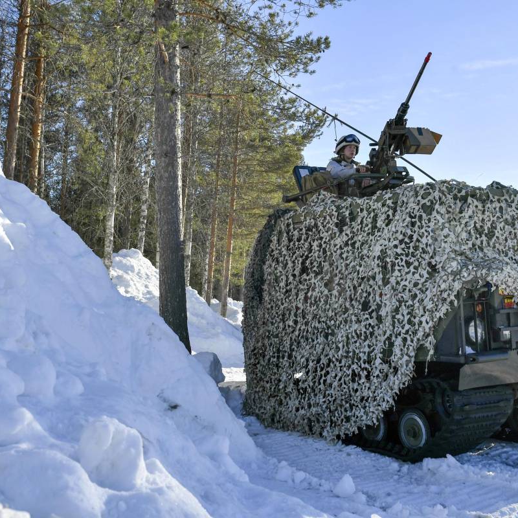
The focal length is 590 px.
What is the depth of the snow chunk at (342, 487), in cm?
469.1
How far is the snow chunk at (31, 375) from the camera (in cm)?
377.9
